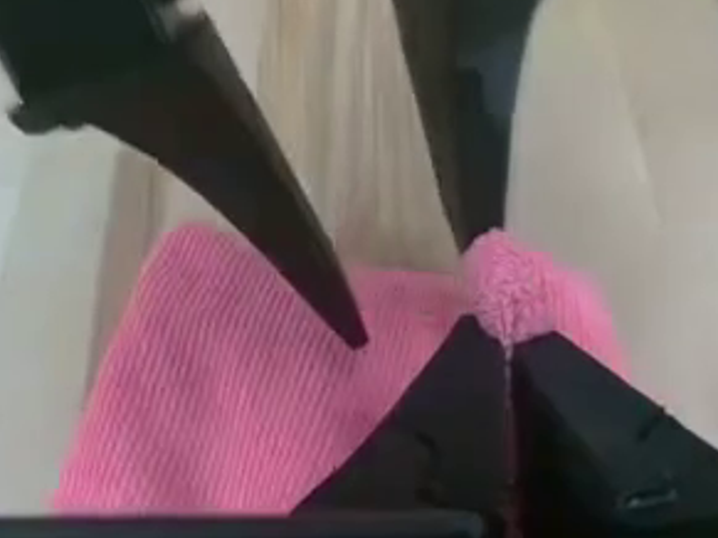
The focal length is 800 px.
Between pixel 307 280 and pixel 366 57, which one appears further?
pixel 366 57

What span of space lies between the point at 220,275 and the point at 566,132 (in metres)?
0.103

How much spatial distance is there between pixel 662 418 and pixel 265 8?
22.0 cm

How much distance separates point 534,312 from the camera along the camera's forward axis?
10.4 cm

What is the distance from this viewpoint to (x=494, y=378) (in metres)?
0.084

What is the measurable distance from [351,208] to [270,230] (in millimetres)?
74

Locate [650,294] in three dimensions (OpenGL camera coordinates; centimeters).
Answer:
(7.3, -0.7, -19.6)

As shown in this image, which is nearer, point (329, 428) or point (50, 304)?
point (329, 428)

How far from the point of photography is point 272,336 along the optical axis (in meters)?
0.190

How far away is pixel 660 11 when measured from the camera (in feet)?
0.787

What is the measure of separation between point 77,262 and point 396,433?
6.68 inches

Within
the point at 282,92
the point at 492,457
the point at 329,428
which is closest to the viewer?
the point at 492,457

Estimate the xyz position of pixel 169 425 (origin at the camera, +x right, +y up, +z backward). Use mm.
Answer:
(-41, -34, -181)

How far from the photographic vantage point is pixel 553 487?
75 millimetres

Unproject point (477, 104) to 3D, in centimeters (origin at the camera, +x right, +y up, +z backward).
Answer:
(2.1, 2.9, -14.1)

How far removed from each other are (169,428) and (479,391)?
4.56 inches

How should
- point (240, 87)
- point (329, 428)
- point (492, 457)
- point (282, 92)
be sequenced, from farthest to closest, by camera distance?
point (282, 92) > point (329, 428) > point (240, 87) > point (492, 457)

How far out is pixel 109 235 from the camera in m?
0.225

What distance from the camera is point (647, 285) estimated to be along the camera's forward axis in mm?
197

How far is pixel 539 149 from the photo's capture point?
0.724ft

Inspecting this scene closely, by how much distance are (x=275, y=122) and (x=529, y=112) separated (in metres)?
0.075

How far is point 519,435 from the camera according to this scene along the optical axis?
0.281 feet
